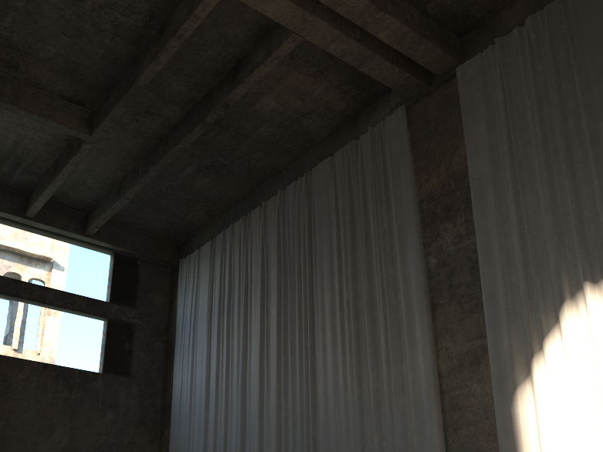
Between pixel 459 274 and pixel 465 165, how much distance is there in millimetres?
1746

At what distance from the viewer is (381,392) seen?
1031 cm

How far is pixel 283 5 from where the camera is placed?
1019 centimetres

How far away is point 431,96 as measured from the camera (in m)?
11.7

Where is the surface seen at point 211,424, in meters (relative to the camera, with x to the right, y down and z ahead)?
(-1.89, 4.16, 13.80)

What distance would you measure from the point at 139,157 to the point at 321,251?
458 centimetres

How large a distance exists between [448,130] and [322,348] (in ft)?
13.6

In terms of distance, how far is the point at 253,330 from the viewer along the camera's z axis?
44.5ft

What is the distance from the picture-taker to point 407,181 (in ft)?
37.1

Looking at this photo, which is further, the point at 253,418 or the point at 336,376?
the point at 253,418

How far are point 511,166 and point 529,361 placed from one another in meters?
2.77

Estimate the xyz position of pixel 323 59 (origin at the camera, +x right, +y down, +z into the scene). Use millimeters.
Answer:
(371, -2791, 11962)

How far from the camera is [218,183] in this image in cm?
1526

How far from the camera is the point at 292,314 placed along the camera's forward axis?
1266 centimetres

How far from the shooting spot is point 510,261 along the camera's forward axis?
925cm

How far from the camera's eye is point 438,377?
9700mm

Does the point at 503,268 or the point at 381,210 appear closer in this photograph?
the point at 503,268

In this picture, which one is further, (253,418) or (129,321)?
(129,321)

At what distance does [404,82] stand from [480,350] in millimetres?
4778

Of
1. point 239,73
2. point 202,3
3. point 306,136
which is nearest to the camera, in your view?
point 202,3

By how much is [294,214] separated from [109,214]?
4543mm

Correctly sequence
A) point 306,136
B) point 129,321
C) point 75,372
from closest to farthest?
point 306,136 < point 75,372 < point 129,321

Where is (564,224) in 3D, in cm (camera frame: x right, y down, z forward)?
(332, 0, 879)
